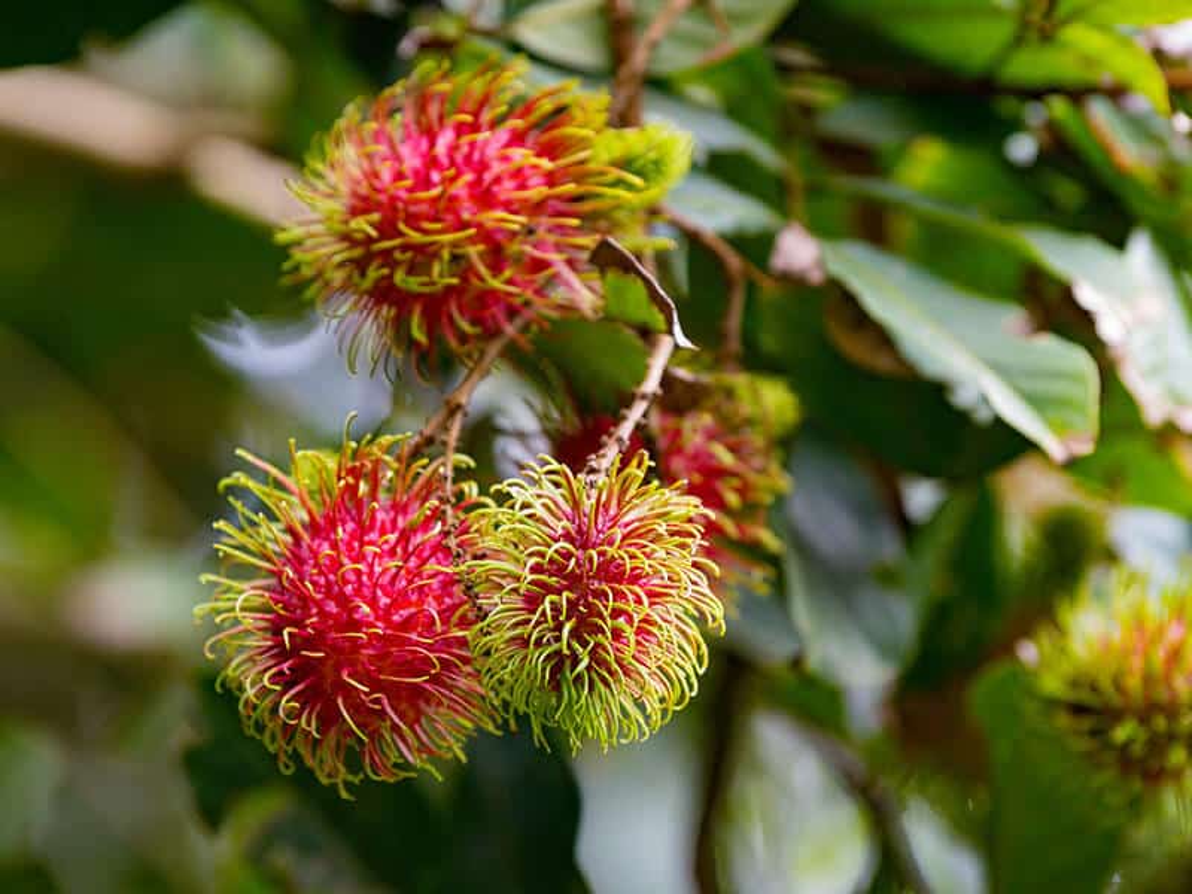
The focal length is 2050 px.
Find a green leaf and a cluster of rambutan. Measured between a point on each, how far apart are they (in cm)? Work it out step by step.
Green leaf: at (976, 349), depth ~ 37.3 cm
Cluster of rambutan: at (395, 528), depth ~ 32.2 cm
Gap in the image plane ~ 10.5 cm
Depth gap = 37.3 - 32.2 = 5.1 cm
Total distance = sqrt(gap in the image plane**2 + depth gap**2) = sqrt(10.5**2 + 5.1**2) = 11.7 cm
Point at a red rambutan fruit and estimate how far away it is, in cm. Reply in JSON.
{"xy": [459, 209], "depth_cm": 33.5}
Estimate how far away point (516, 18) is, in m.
0.41
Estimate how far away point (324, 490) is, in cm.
32.2
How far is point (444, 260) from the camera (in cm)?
33.4
